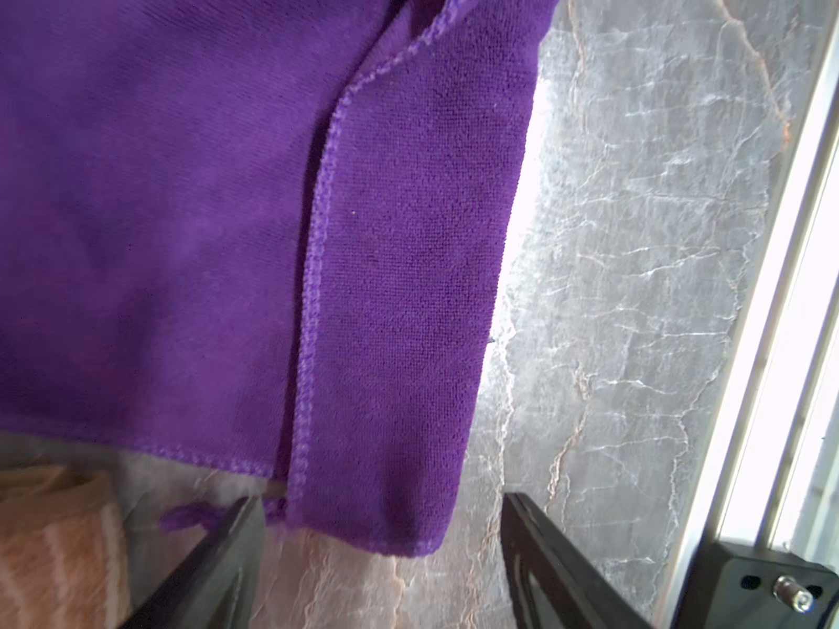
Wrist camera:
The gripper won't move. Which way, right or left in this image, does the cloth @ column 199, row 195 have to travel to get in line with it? Right.
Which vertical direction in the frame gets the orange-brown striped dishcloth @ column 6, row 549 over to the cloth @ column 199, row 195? Up.
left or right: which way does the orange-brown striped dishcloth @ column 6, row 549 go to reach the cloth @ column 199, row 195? Right.
